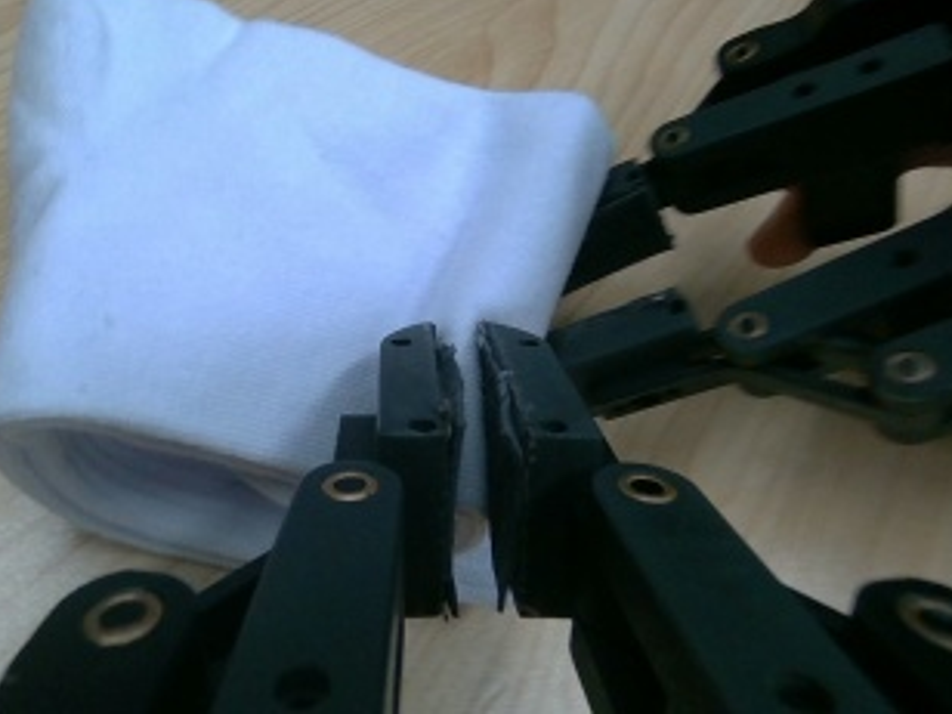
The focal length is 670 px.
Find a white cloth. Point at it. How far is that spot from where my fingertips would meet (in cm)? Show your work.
Where the fingertips would meet: at (450, 388), depth ~ 11.4 cm
White cloth: at (285, 196), depth ~ 10.0 cm
Forward = object depth - fingertip depth = 10.0 - 11.4 = -1.4 cm
Right of the fingertips ~ -2.6 cm
Down from the fingertips ~ -3.0 cm
Total distance = sqrt(forward**2 + right**2 + down**2) = sqrt((-1.4)**2 + (-2.6)**2 + (-3.0)**2) = 4.2 cm
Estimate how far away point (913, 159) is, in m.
0.121
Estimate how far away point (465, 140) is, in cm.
11.0
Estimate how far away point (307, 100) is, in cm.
10.7
